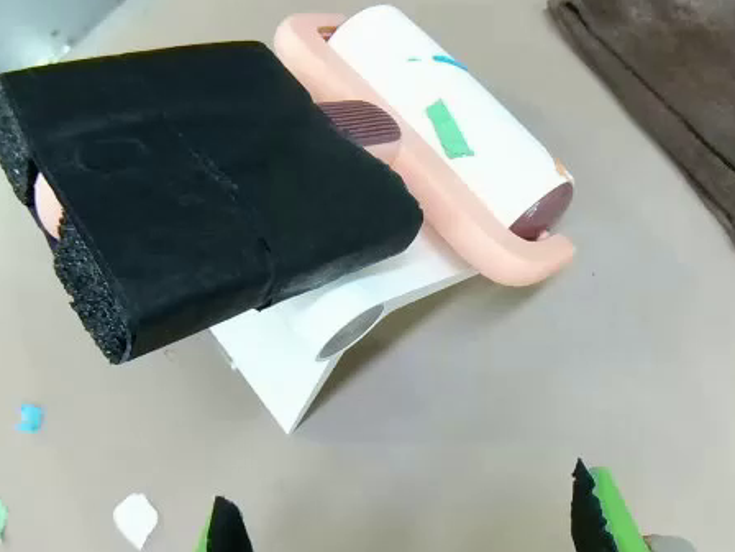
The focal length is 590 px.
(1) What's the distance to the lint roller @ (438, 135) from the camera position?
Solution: Around 7.3 in
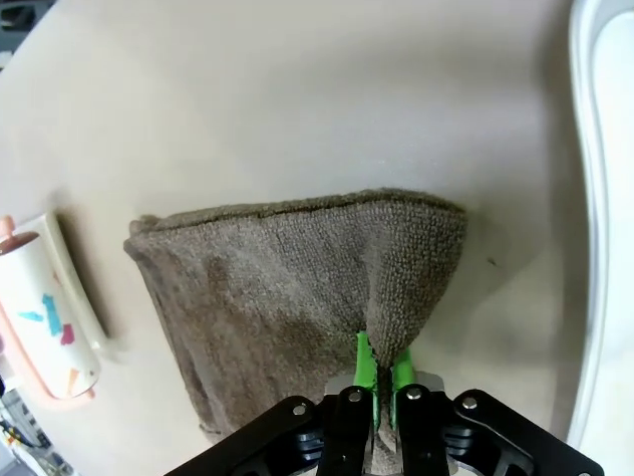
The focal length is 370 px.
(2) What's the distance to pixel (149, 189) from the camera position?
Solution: Around 6.8 in
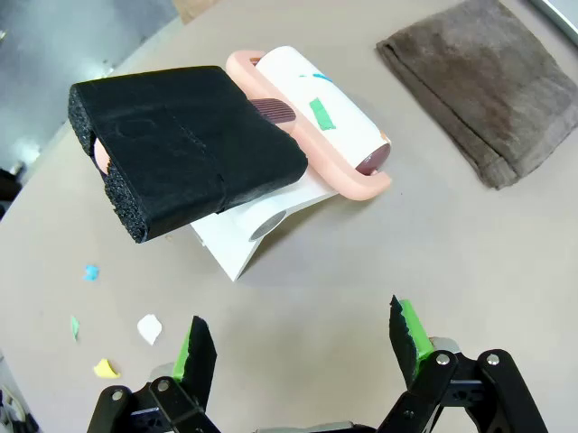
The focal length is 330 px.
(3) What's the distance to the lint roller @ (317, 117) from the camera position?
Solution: Around 7.1 in
